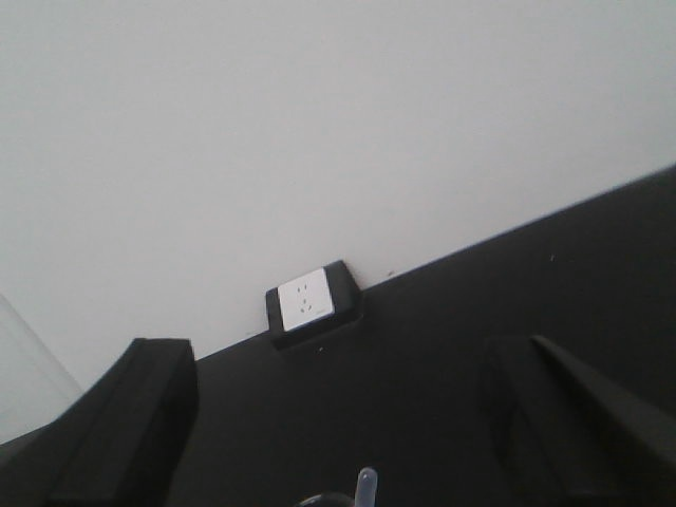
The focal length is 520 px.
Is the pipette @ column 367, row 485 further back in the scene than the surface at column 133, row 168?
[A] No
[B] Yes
A
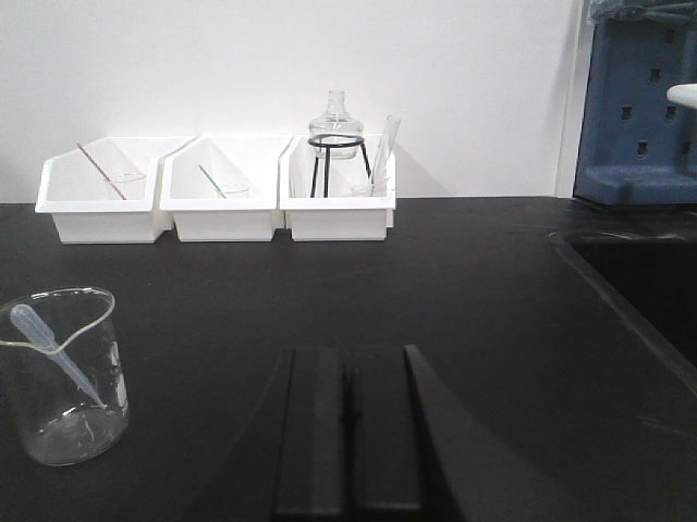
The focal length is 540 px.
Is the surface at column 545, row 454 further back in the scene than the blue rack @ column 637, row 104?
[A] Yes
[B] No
B
